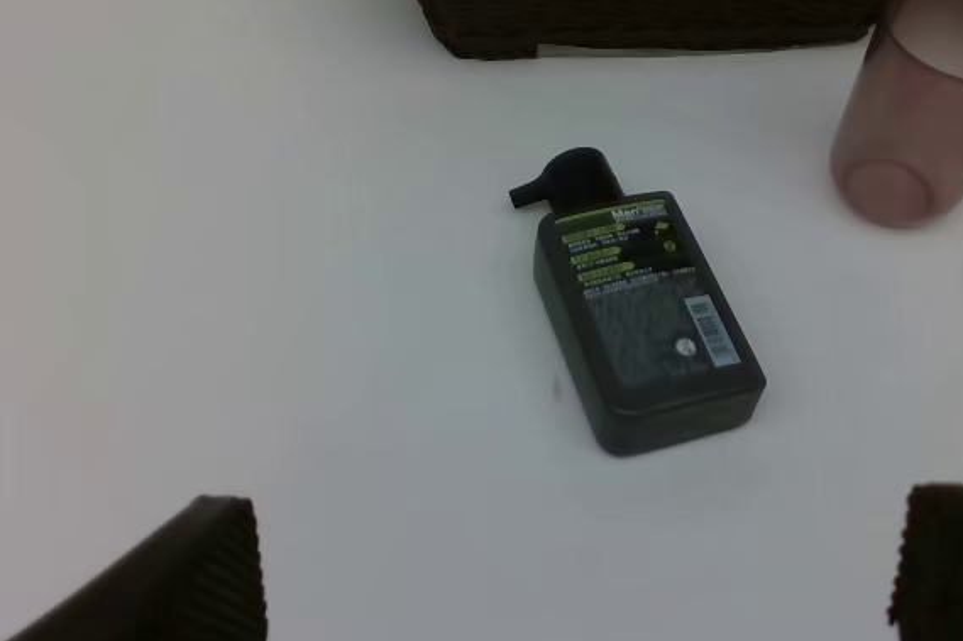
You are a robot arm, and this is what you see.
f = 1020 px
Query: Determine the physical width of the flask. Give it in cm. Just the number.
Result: 7
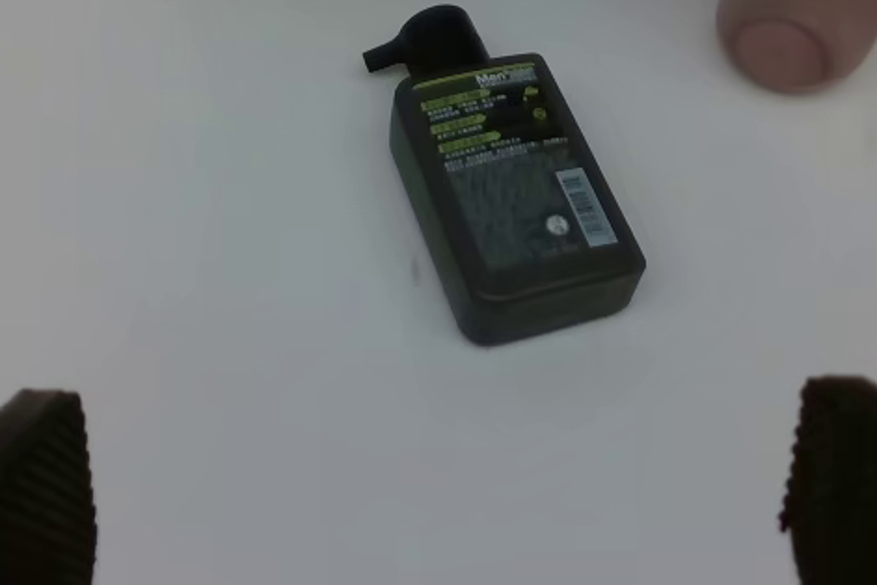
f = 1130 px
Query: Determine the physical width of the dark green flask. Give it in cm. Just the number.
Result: 7
